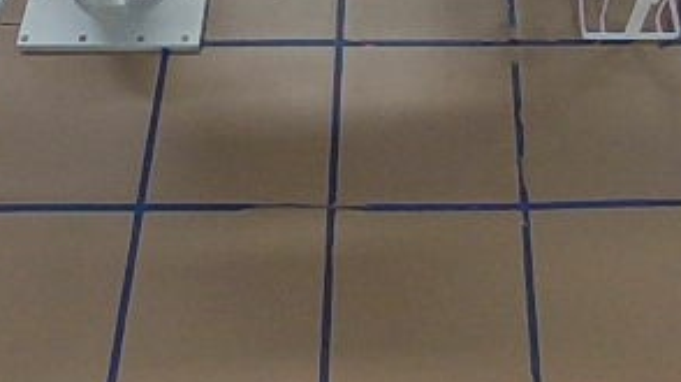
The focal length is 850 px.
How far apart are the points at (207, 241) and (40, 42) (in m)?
0.388
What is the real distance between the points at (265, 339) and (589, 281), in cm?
38.4
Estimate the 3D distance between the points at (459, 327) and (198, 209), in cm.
35.3
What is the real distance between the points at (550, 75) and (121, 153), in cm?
57.0
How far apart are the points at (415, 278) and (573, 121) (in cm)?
29.3
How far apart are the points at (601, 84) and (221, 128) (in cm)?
50.7
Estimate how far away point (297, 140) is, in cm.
110.8
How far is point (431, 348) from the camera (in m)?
0.977
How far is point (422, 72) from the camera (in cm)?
115.7
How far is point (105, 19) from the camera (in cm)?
118.4
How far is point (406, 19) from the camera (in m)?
1.197
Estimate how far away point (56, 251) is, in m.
1.035
